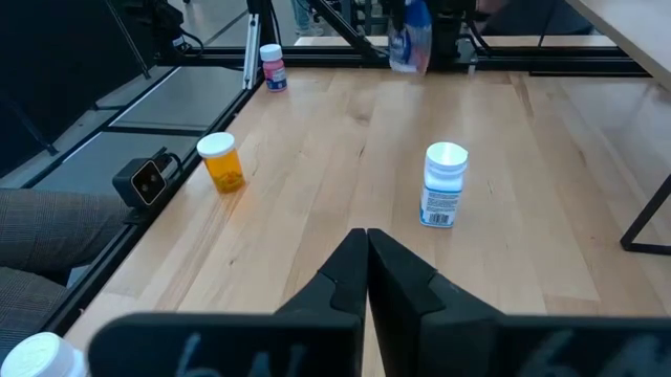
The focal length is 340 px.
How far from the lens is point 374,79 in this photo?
66.4cm

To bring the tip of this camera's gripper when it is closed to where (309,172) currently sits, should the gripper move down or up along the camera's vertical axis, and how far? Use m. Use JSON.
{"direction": "up", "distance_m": 0.039}

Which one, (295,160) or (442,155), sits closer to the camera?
(442,155)

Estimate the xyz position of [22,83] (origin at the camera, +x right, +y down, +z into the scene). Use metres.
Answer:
(-2.424, -0.814, 2.612)

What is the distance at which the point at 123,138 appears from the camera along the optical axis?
2678 millimetres

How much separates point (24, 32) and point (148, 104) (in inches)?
37.63

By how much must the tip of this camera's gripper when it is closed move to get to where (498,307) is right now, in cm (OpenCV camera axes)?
(13.6, 8.8, 18.8)

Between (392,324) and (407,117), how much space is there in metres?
0.51

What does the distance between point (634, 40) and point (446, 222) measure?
0.882 feet

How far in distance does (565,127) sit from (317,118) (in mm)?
379

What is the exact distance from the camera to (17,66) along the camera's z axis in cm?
257.8

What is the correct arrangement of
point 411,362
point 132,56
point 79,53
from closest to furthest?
point 411,362 < point 79,53 < point 132,56

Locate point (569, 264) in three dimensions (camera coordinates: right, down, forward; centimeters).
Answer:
(22.9, 7.5, 32.4)

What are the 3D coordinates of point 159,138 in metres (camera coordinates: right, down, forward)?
(-1.346, -0.379, 2.613)

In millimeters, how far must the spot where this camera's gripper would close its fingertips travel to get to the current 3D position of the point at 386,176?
342

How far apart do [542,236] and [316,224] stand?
243 millimetres

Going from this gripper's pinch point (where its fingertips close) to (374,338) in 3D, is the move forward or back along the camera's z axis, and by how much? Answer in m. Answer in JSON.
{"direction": "forward", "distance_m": 0.172}

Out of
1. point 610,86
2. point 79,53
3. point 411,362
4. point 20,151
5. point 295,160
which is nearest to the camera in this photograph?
point 411,362

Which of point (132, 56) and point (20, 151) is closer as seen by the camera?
point (20, 151)

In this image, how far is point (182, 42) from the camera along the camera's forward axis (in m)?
0.82

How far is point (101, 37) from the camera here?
3.22m

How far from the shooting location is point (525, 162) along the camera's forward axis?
0.44m

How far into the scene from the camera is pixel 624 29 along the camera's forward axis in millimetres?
370

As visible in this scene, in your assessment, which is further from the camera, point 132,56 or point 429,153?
point 132,56

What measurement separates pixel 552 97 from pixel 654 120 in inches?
5.38

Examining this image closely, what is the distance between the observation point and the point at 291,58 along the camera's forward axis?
73.5 centimetres

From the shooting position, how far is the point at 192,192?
453 mm
